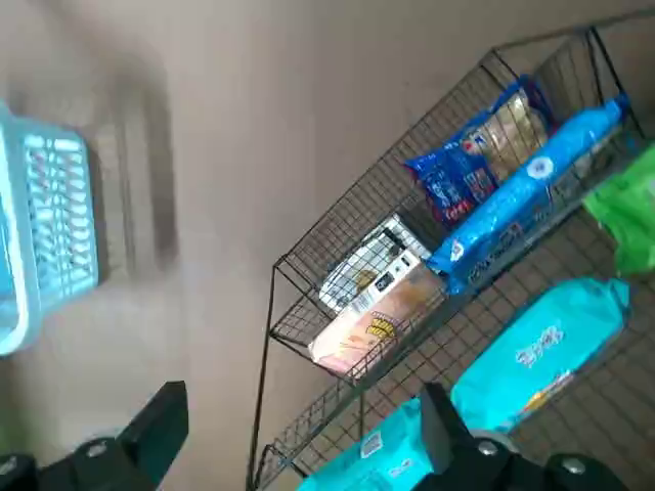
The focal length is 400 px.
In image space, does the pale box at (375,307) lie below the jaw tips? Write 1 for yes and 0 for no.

0

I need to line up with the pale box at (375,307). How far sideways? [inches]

2 in right

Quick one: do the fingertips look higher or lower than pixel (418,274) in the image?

lower

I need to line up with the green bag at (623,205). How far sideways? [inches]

6 in right

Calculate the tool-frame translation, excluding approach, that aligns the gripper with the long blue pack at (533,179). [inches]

8 in right, 4 in up

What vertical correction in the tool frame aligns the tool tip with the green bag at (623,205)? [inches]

3 in up

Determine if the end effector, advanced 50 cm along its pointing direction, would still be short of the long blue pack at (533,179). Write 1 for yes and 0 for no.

0

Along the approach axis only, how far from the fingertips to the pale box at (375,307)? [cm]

25 cm

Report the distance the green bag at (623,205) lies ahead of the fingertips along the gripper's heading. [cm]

5 cm

